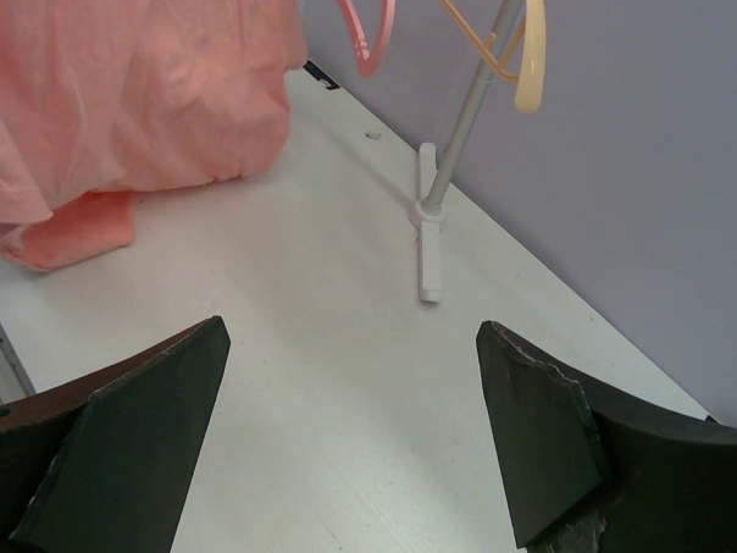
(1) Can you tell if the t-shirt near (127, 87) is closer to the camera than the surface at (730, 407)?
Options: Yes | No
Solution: Yes
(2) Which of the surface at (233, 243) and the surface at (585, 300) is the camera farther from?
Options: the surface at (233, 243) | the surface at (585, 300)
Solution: the surface at (585, 300)
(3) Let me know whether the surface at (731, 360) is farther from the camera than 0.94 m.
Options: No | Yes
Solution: No
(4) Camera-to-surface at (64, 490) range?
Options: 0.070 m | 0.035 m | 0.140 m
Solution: 0.070 m
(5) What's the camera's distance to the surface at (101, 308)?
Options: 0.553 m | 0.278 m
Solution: 0.553 m
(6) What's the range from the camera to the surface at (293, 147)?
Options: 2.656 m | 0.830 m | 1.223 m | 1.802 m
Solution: 0.830 m
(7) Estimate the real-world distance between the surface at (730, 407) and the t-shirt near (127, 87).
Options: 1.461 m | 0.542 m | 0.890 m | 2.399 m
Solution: 0.890 m
